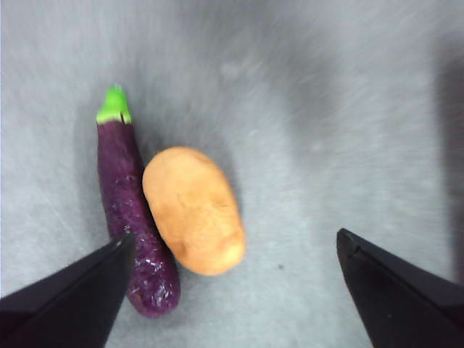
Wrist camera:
[request] lateral offset of the potato near <189, 195> from the gripper fingers? Round it.
[reply] Left: 3 centimetres
[request] lateral offset of the eggplant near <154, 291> from the gripper fingers? Round it.
[reply] Left: 6 centimetres
[request] How far in the gripper's pointing direction does the potato near <189, 195> lie beyond the fingertips? Round it.
[reply] 9 centimetres
